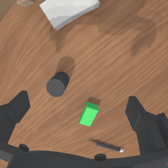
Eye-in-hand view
Query: In the direction the gripper is pointing, how far off is the pencil at [107, 146], in cm?
Result: 7 centimetres
Query: Which way, and how far, should the hand shift sideways to be centered on the cylinder at [57, 84], in cm?
Result: 3 centimetres left
Query: In this wrist-cam shot, is the block at [88, 113] right of the fingers?
Result: yes
Query: How much more must the gripper move forward for its fingers to be level with the cylinder at [57, 84], in cm?
Result: 4 centimetres
Query: How much further along its pointing direction must the tool tip go to reach the level of the block at [88, 113], in cm?
Result: 6 centimetres
Query: What vertical correction in the tool frame aligns the tool tip with the pencil at [107, 146], in cm?
Result: 18 centimetres down
